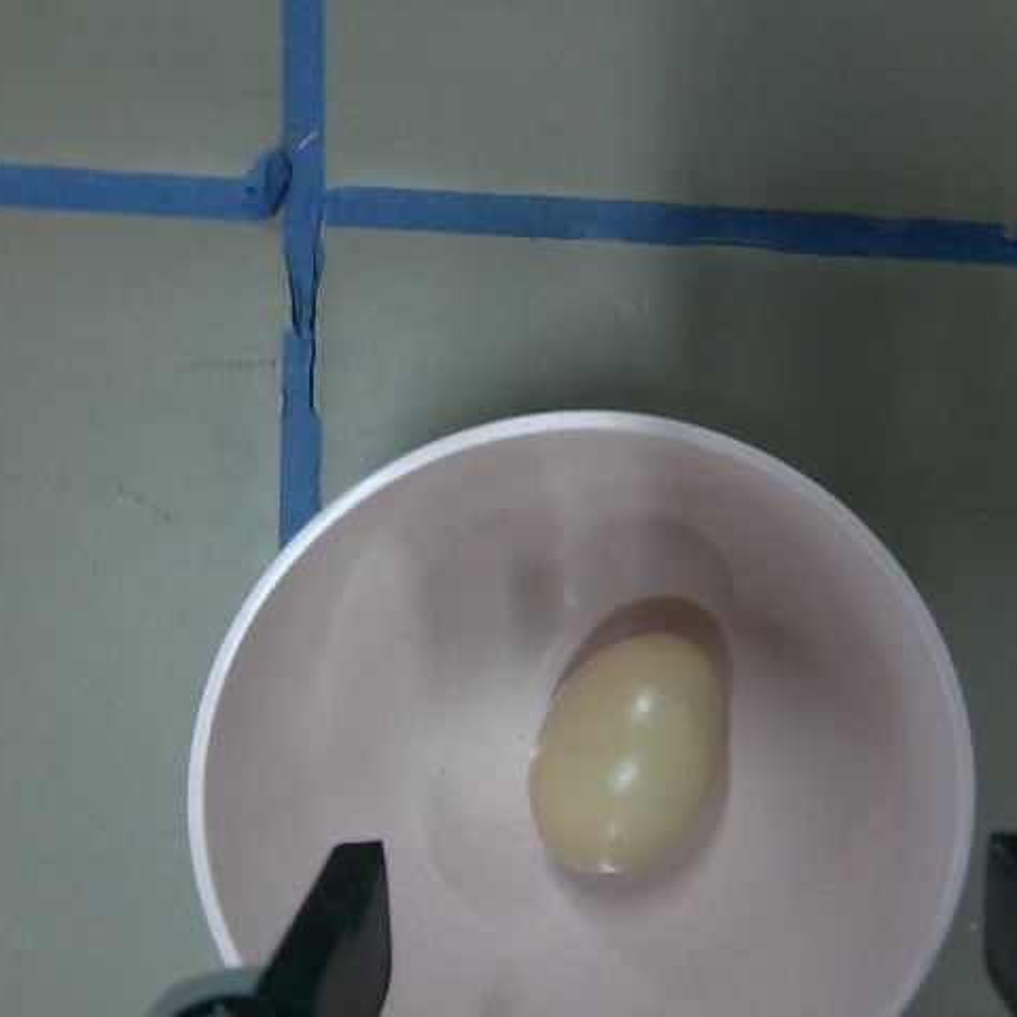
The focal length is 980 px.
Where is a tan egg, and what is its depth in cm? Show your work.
Location: (628, 768)
Edges: (629, 638), (629, 867)
Apparent size = 867 - 638 = 229 px
Real size ≈ 5.2 cm
Depth = focal length × real size / apparent size = 980 × 5.2 / 229 = 22.3 cm
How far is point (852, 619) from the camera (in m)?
0.208
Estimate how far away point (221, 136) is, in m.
0.235
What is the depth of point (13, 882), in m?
0.254
